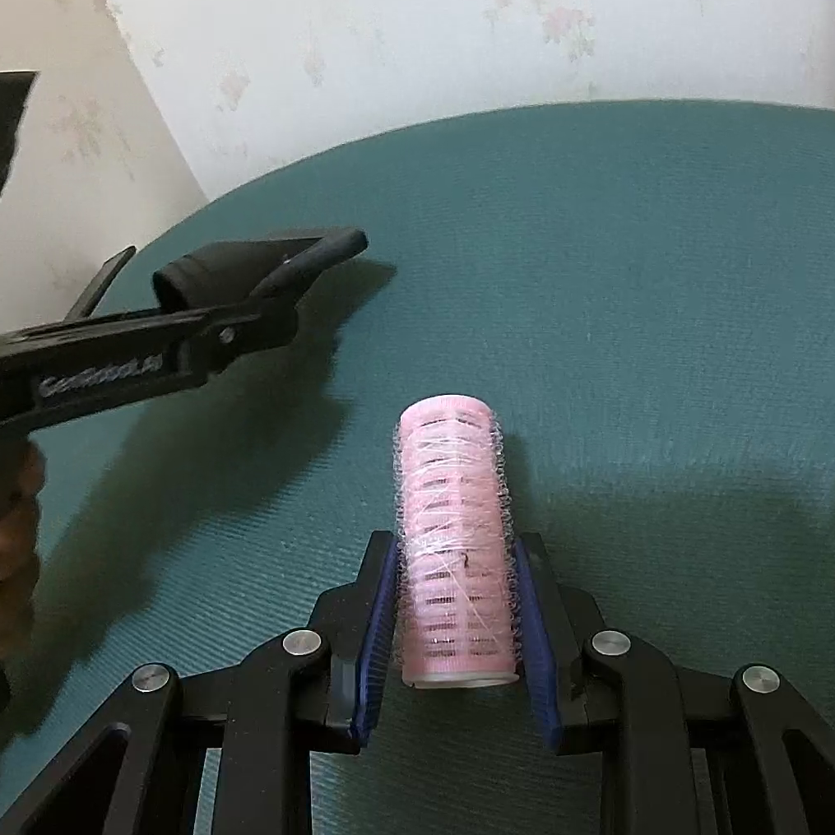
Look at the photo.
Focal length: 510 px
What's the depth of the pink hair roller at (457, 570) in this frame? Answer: approximately 103mm
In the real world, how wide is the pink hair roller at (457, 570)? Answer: approximately 24mm
